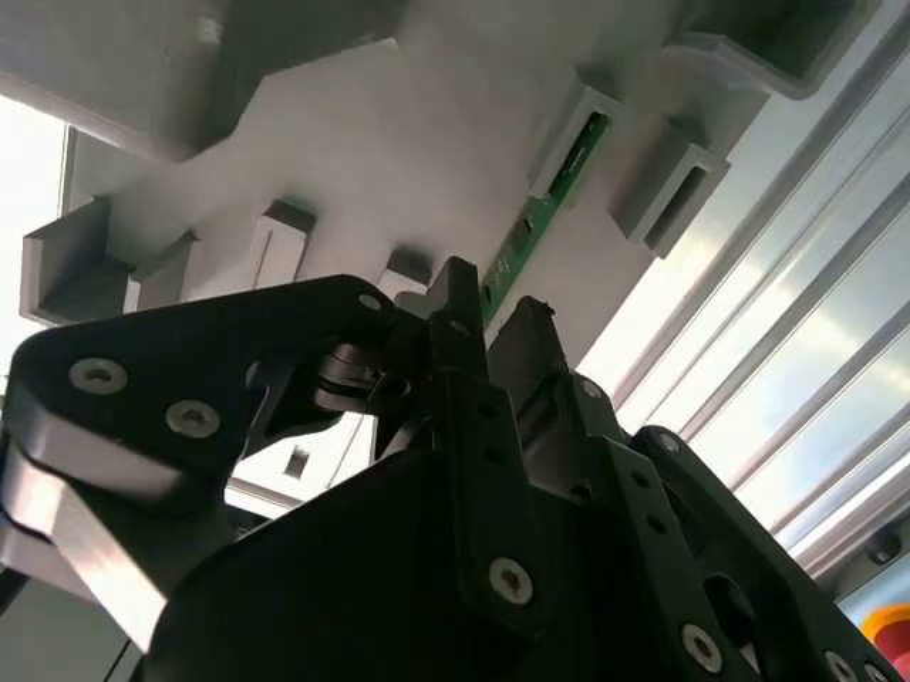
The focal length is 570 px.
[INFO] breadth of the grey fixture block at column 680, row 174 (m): 0.034
